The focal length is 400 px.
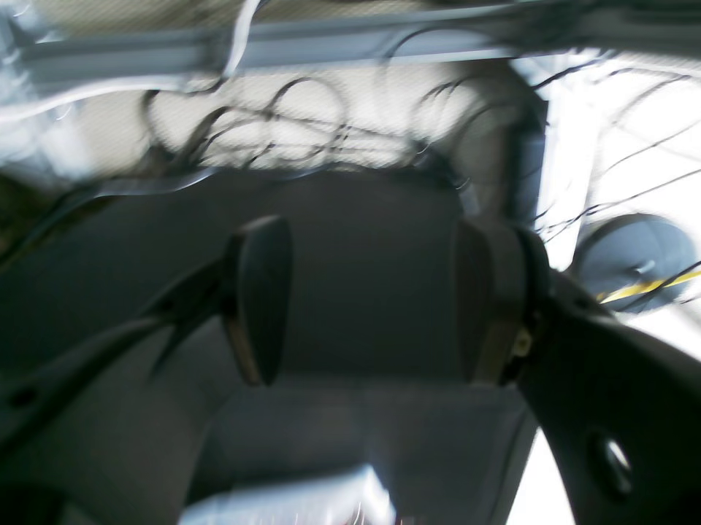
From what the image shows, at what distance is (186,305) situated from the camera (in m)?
0.083

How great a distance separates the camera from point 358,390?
0.893ft

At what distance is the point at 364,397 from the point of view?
272 millimetres

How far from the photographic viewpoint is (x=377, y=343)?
11.21 inches

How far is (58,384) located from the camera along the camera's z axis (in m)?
0.060

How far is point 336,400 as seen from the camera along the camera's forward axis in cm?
27.4
